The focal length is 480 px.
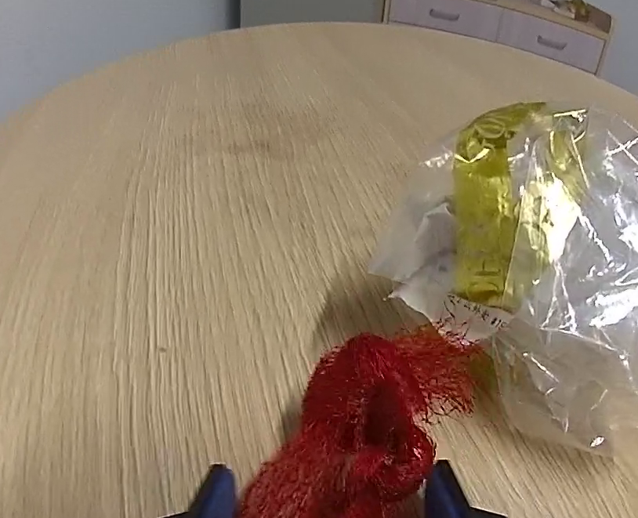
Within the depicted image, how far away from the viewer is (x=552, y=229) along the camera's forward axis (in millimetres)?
104

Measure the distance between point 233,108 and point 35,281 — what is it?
18.7 cm

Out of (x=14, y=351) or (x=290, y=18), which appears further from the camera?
(x=290, y=18)

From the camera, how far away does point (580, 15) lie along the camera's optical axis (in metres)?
1.418

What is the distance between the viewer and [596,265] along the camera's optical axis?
0.101 meters

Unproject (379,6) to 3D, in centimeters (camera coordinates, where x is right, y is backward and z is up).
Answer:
(17.8, -134.6, 79.6)

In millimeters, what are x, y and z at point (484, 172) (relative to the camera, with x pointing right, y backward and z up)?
(40, -113, 23)

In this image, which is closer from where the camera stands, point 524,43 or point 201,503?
point 201,503

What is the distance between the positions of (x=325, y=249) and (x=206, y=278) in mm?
50

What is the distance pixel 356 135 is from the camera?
0.289m

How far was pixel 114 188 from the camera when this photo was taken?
9.25 inches

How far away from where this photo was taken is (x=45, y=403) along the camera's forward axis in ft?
0.439

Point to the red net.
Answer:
(349, 498)

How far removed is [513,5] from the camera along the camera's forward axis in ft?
4.662

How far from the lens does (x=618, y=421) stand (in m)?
0.105

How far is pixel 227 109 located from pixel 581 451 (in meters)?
0.287

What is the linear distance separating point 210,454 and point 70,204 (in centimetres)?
16.3
